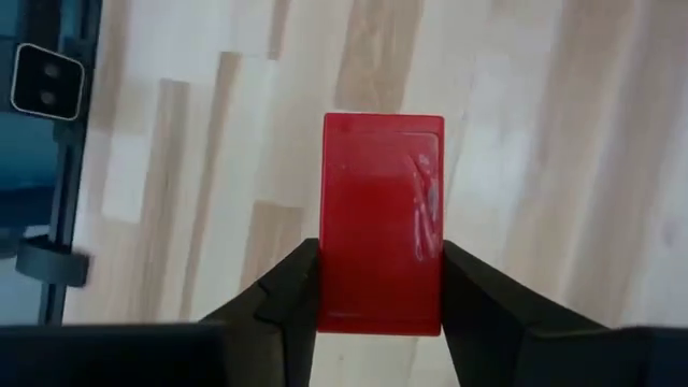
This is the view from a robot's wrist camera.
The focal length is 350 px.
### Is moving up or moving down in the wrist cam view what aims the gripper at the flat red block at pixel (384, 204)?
up

